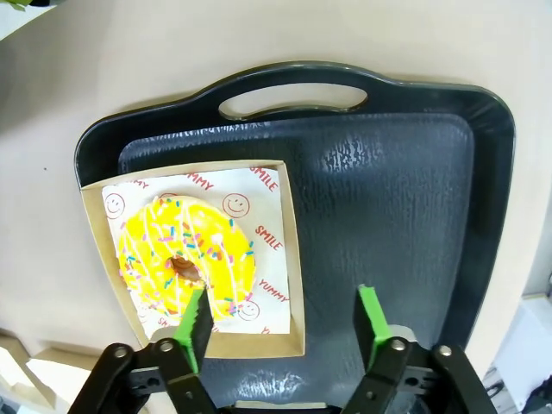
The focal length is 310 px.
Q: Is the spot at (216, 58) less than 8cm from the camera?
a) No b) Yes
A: a)
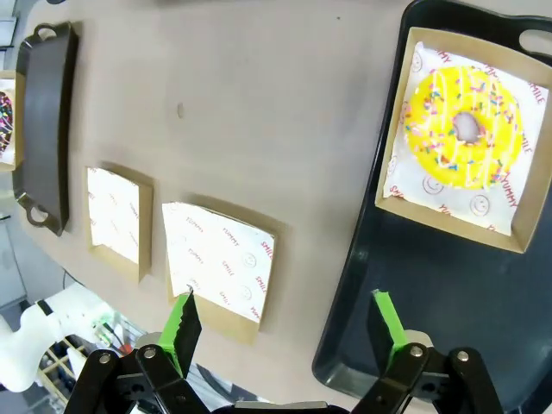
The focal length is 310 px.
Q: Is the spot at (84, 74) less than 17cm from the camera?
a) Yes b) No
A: b)
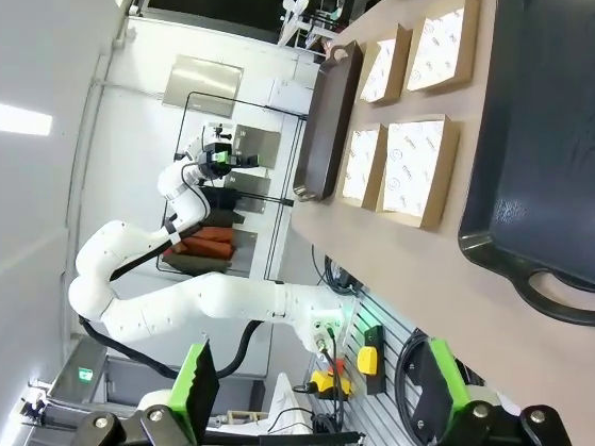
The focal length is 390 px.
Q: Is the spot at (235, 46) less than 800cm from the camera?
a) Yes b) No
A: a)
